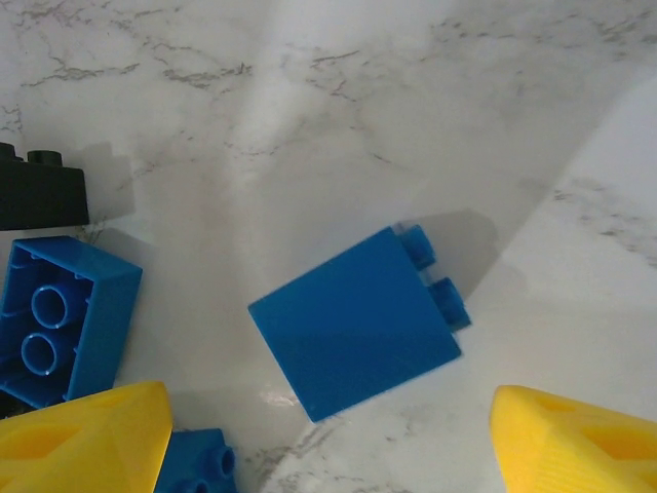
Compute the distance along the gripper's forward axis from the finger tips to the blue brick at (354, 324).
0.6 centimeters
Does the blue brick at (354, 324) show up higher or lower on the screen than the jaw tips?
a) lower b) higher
b
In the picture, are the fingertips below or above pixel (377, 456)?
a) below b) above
b
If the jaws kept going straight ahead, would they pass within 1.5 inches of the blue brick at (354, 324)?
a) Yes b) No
a
